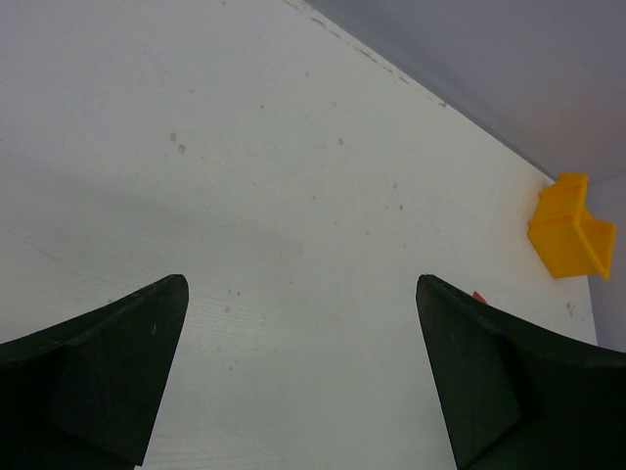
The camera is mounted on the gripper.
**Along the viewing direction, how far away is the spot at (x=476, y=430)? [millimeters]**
95mm

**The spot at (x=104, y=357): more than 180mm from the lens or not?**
Nope

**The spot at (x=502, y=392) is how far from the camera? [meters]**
0.08m

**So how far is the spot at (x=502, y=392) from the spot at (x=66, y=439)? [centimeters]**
9cm

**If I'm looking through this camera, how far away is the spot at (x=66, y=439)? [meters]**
0.08m

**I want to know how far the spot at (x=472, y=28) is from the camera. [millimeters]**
495mm

